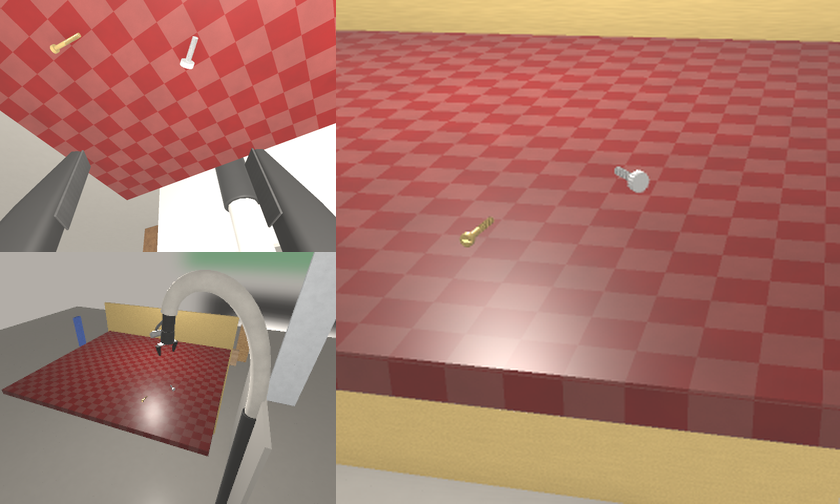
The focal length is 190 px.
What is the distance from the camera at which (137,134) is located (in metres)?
0.360

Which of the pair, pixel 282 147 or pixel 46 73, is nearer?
pixel 46 73

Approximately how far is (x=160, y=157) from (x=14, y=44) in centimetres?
29.5

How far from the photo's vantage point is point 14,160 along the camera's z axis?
1789mm

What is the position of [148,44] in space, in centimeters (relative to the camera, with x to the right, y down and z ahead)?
(-2.7, -10.9, 26.0)

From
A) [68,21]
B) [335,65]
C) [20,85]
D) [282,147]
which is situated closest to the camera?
[68,21]

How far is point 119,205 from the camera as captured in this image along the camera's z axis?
2.279 metres

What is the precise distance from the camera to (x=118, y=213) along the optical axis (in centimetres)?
240.5

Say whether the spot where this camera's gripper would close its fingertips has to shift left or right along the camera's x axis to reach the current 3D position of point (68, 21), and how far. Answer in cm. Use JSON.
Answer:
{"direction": "left", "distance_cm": 12.5}

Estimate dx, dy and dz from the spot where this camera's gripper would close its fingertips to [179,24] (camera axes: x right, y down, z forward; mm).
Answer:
(14, -144, 154)

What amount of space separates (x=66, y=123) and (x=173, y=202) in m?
0.422

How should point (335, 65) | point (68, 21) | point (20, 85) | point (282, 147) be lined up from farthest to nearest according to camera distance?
point (282, 147) > point (20, 85) > point (335, 65) > point (68, 21)

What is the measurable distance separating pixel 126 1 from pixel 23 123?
279 mm

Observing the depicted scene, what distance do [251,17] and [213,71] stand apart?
0.078m

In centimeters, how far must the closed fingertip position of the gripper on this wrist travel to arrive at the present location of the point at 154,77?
21.8

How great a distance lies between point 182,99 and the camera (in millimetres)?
313

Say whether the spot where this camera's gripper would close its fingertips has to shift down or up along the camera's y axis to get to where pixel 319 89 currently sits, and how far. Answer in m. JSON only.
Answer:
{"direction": "up", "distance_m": 0.073}

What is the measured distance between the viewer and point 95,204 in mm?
2273

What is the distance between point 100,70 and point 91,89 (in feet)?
0.122

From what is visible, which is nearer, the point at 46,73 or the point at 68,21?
the point at 68,21

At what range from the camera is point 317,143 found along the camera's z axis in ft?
1.636

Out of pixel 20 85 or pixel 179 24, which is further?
pixel 20 85

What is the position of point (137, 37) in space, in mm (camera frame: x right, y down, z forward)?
(-41, -117, 254)

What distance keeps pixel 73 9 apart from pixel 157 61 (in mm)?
119

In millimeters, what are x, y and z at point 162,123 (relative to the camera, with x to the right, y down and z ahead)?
(-9, -5, 344)

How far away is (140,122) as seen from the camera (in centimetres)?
34.2

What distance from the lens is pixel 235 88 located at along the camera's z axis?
30.0 cm
